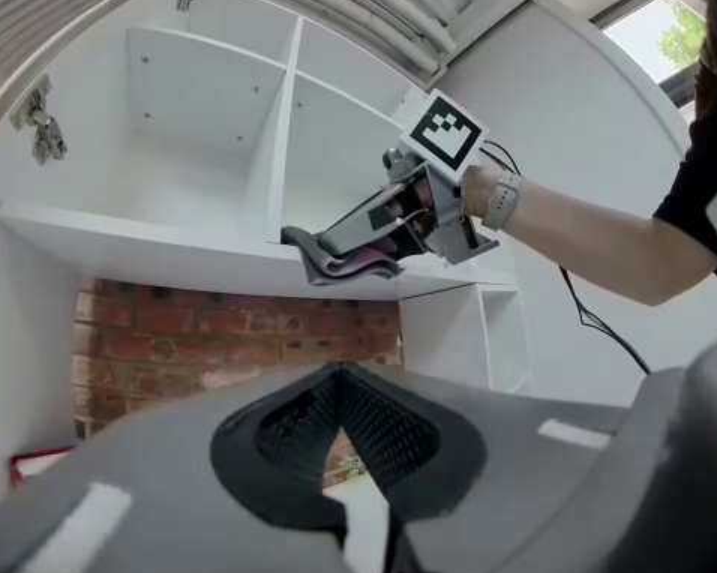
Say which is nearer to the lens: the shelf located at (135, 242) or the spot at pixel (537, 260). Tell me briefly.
The shelf located at (135, 242) is closest.
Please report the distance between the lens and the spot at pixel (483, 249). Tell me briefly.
Depth: 225 millimeters.
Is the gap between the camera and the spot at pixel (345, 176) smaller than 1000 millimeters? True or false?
True
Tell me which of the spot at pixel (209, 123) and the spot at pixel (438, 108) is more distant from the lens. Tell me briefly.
I'd go with the spot at pixel (209, 123).
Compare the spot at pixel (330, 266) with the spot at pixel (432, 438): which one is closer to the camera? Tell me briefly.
The spot at pixel (432, 438) is the nearer one.
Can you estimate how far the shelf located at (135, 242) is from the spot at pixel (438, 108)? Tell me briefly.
About 289 millimeters.
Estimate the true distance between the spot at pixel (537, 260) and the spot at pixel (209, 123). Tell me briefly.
~1199 millimeters
